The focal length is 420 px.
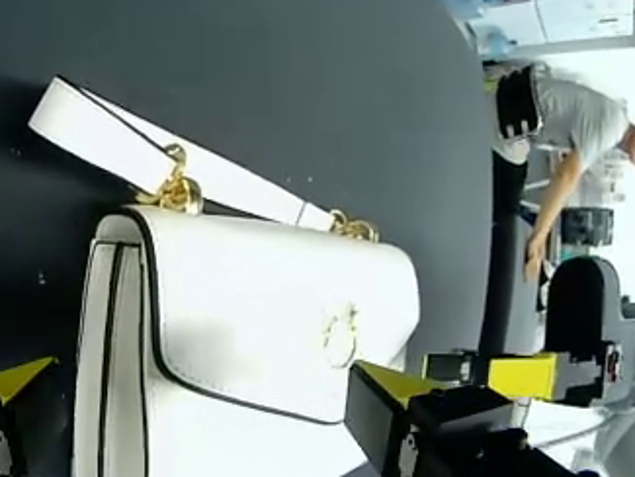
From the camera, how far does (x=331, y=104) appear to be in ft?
0.93

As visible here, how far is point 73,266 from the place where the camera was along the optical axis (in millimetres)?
142

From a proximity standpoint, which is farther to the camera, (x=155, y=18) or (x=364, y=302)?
(x=364, y=302)

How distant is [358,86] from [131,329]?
0.850ft

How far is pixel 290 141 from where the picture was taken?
0.25 metres

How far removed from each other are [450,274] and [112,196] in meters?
0.45

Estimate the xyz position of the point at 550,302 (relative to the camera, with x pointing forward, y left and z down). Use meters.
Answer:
(0.320, -0.209, 0.055)

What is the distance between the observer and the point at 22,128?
0.399 feet

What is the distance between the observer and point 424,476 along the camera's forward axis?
7.8 cm

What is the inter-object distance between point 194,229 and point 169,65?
0.293 feet

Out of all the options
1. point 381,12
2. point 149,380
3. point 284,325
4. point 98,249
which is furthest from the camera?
point 381,12

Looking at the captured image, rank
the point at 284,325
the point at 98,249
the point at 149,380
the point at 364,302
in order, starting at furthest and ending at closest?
the point at 364,302, the point at 284,325, the point at 98,249, the point at 149,380

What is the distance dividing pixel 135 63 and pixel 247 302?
0.380 ft

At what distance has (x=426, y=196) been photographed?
434 mm

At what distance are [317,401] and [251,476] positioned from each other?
45mm

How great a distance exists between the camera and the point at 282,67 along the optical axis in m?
0.24

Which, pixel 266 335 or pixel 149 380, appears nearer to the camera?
pixel 149 380

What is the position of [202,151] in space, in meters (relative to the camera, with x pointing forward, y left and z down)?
(0.188, 0.054, -0.042)

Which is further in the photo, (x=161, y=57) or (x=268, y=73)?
(x=268, y=73)

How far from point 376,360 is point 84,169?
0.18 m

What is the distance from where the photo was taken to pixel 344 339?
0.20 metres

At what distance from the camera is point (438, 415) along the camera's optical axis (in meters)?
0.08

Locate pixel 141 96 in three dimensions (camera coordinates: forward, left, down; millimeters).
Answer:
(164, 76, -64)
